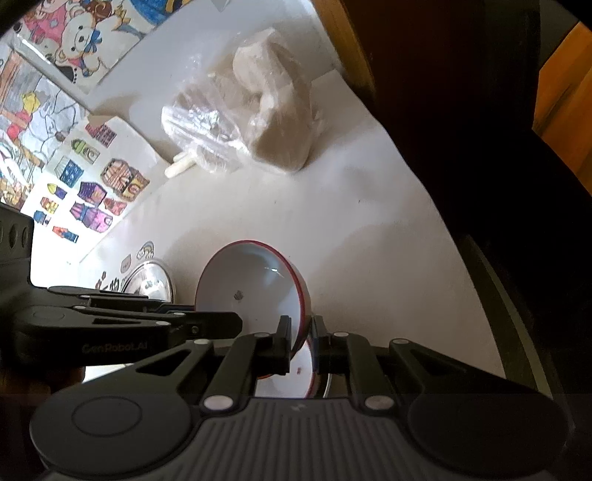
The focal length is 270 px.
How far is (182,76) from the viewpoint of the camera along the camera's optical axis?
1.097 ft

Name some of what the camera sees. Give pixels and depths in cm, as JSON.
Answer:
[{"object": "held red-rimmed white bowl", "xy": [255, 281], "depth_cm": 17.2}, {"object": "white counter", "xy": [370, 229], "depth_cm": 26.4}]

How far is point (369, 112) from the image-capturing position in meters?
0.321

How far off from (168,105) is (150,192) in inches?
10.26

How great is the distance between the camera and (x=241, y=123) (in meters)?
0.282

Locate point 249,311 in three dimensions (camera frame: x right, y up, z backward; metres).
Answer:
(-0.032, -0.037, -0.173)

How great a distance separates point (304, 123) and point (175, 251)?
0.270 m

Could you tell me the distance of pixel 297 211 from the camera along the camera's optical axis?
0.314 m

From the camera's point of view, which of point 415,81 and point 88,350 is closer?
point 88,350

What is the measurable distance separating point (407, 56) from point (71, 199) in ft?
2.230

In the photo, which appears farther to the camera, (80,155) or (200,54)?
(80,155)

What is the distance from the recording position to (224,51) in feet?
0.889

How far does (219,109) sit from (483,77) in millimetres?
411

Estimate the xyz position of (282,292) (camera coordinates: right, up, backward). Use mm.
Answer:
(-9, -23, -164)

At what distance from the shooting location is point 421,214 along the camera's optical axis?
242mm

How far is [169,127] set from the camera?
31.7cm

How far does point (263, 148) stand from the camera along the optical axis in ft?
0.939

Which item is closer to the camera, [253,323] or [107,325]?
[107,325]
